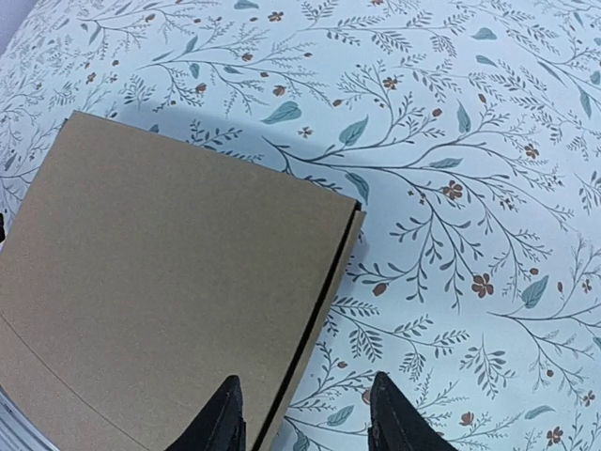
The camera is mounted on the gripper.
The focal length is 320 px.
### Would a 5 cm forward shift leave the gripper's fingertips short of the box at x=170, y=267? Write 1 for yes and 0 for no.
1

### What's the sideways direction that gets the gripper in line with the box at x=170, y=267?
left

